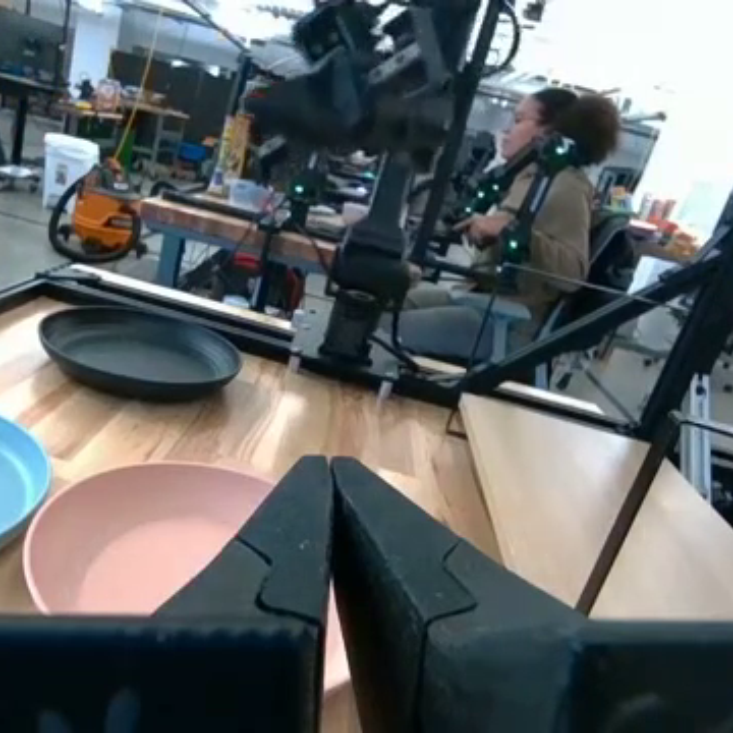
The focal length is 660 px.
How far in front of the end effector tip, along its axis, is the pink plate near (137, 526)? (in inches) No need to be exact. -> Looks like 10 in.
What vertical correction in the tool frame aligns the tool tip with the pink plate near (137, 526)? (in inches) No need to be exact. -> Move 7 in down.
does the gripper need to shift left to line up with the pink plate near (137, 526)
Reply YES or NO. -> YES.
